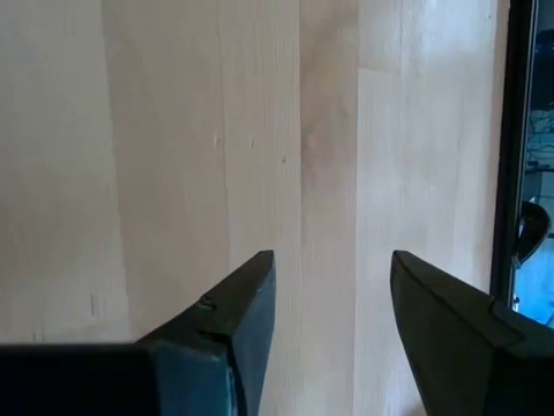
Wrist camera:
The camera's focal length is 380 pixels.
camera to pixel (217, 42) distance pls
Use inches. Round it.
~7 inches

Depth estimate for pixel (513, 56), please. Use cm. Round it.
~37 centimeters

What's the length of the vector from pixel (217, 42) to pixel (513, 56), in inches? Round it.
~13 inches

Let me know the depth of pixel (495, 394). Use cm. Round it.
~6 centimeters

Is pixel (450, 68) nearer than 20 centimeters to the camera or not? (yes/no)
No

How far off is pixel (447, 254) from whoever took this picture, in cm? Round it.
~32 centimeters

